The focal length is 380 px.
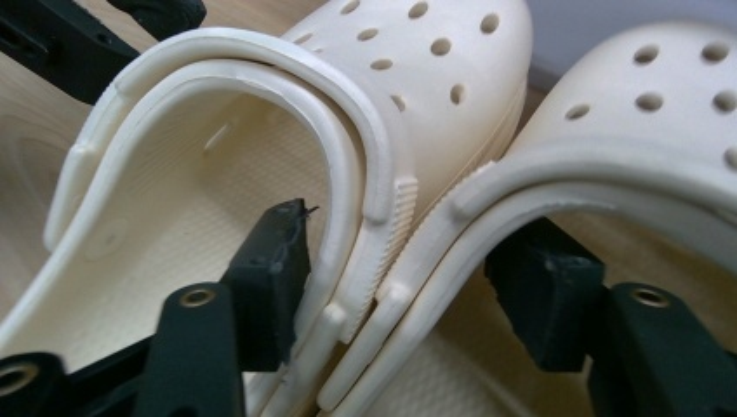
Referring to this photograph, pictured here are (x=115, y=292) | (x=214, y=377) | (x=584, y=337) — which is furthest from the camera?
(x=115, y=292)

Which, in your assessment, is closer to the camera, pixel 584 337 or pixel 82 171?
pixel 584 337

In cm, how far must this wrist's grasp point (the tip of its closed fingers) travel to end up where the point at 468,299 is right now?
5.7

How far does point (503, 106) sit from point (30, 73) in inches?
11.63

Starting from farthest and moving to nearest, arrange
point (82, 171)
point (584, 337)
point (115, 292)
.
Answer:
point (115, 292), point (82, 171), point (584, 337)

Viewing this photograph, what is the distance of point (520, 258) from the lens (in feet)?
0.261

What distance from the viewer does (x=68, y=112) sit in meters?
0.224

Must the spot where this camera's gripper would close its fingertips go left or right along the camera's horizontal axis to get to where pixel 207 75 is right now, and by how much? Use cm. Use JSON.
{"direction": "left", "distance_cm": 4.6}

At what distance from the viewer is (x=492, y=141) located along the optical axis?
13.0 centimetres

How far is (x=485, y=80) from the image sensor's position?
12.5 centimetres

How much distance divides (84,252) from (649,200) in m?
0.147

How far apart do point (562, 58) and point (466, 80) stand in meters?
0.106

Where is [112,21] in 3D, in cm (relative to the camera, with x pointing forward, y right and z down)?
(26.4, -18.0, -13.1)

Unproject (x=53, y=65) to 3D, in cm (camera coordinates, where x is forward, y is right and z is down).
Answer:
(10.7, -9.0, -4.1)

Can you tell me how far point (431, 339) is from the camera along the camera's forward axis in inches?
5.69

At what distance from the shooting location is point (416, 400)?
135 millimetres

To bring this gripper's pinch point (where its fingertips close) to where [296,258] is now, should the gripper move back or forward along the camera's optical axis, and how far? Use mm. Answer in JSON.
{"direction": "back", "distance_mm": 33}

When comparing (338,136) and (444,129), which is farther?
(444,129)

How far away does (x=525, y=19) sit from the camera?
0.144 metres

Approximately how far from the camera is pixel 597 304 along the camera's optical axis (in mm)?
70

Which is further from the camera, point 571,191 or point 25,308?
point 25,308

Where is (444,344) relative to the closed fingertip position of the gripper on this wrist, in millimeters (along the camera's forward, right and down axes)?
(31, 20, 45)

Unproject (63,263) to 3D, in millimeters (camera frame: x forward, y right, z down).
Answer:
(109, -89, 16)

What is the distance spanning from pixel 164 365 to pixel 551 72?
209mm

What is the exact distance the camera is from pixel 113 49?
4.28 inches

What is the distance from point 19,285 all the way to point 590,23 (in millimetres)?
301

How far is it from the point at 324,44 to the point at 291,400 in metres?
0.111
